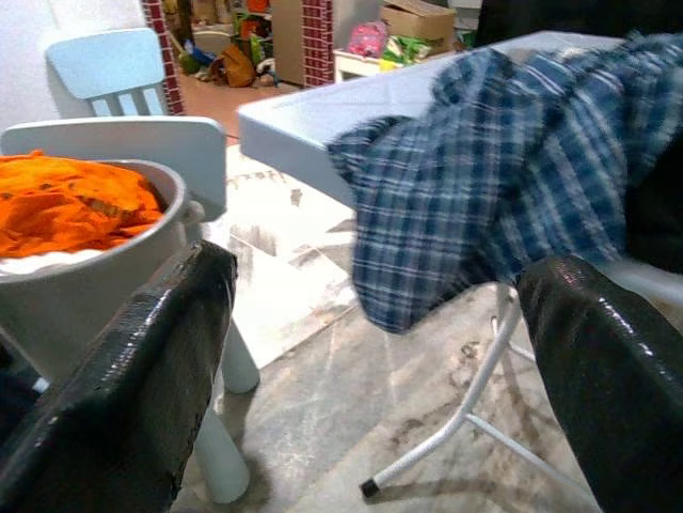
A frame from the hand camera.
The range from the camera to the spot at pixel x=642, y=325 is 69 millimeters.
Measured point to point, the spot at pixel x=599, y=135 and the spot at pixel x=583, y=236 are 57 millimeters apart.
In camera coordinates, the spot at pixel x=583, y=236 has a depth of 235 millimeters.
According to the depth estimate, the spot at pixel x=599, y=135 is 239 millimeters from the camera.
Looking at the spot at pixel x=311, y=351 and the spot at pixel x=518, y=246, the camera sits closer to the spot at pixel x=518, y=246.
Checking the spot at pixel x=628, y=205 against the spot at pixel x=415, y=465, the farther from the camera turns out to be the spot at pixel x=415, y=465.
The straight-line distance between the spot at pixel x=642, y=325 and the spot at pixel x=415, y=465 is 970 millimeters.
